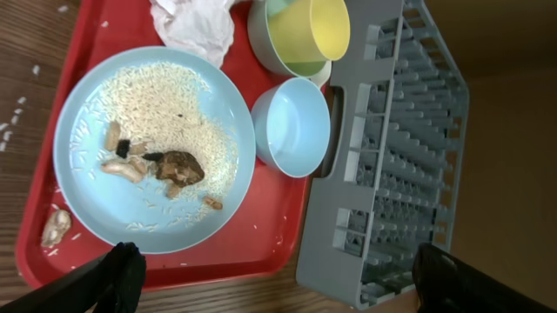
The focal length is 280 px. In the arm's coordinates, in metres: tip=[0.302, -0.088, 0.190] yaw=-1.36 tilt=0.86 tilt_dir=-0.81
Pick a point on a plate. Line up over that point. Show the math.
Plate: pixel (107, 201)
Going straight down, the gripper lands at: (111, 187)
Offset right in the image ≈ -0.003 m
Offset up in the image ≈ -0.011 m
Image right, in the arm's axes = (cos(yaw), sin(yaw)) = (cos(-1.36), sin(-1.36)) = (0.209, -0.978)
Image up, in the arm's axes = (-sin(yaw), cos(yaw)) = (0.978, 0.209)
Move = offset right × image right + offset up × image up = -0.003 × (0.209, -0.978) + (-0.011) × (0.978, 0.209) = (-0.011, 0.001) m
Goal = tip + move = (0.302, -0.088) + (-0.011, 0.001) = (0.291, -0.087) m
Distance to move = √((-0.011)² + 0.001²) = 0.011 m
Lined up before the move (within 0.02 m)? 0.011 < 0.02, so yes
